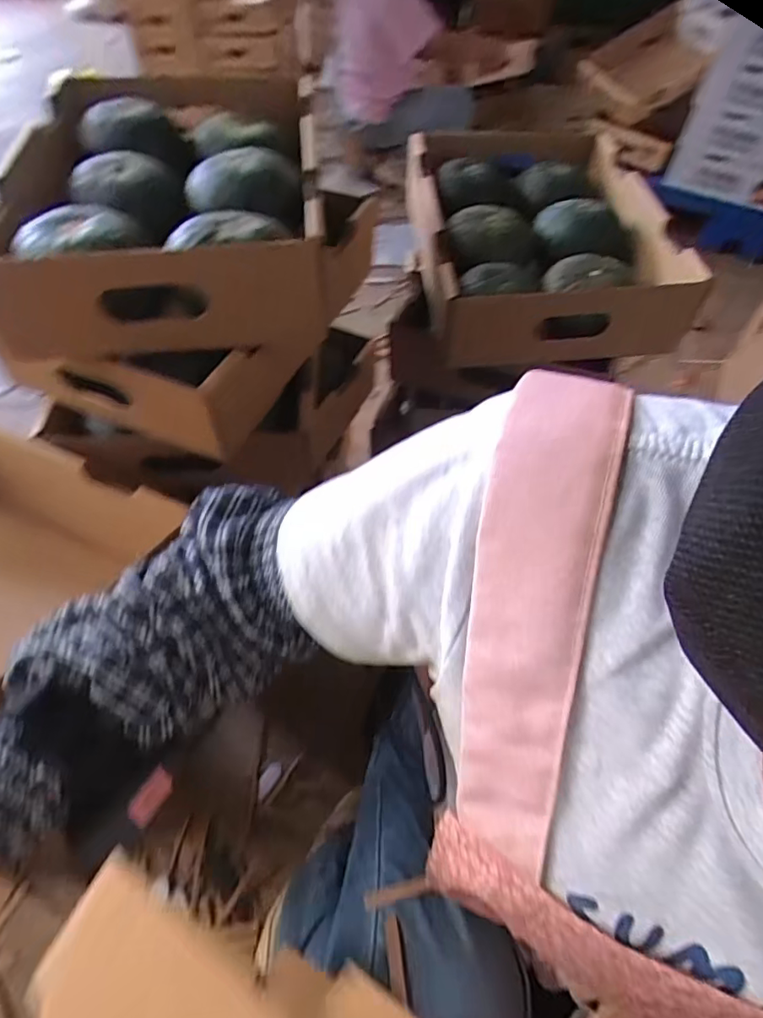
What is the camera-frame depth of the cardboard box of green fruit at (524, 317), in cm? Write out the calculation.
Edges: (418, 272), (710, 272)
True span across the line of sight ≈ 34.6 cm
Apparent span = 710 − 418 = 292 px
Focal length ≈ 540 px
Distance = focal length × true span ÷ apparent span = 540 × 34.6 ÷ 292 = 64.0 cm
